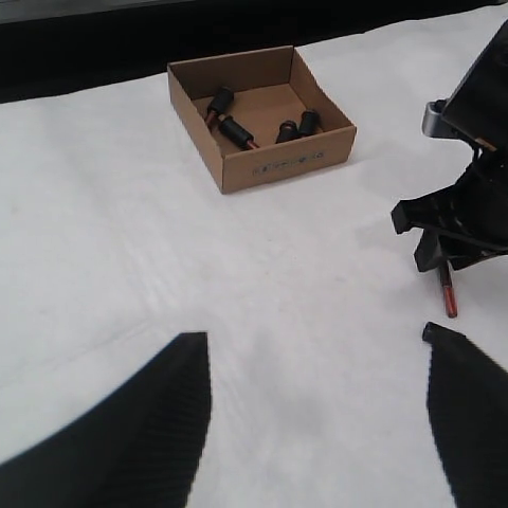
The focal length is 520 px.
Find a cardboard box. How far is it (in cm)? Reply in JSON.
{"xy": [273, 84], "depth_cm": 63.2}
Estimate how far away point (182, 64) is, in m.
0.555
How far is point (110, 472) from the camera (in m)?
0.066
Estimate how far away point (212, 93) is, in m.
0.602
